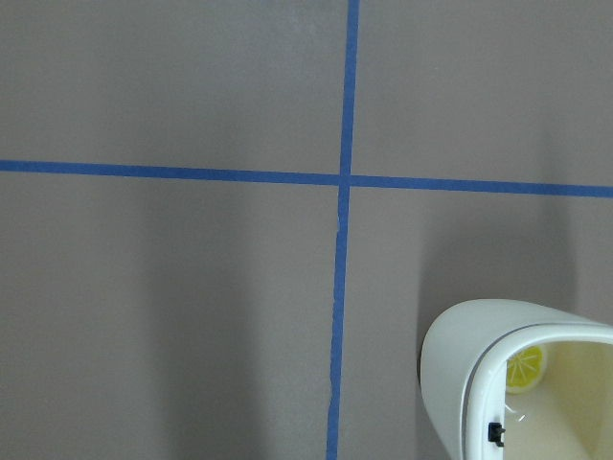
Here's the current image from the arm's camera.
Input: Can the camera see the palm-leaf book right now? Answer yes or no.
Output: No
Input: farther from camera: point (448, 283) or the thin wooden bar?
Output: I don't see any thin wooden bar in this image.
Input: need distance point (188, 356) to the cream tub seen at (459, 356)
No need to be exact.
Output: 23cm
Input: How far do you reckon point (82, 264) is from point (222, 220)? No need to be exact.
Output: 13cm
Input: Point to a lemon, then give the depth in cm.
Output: (523, 369), 39cm
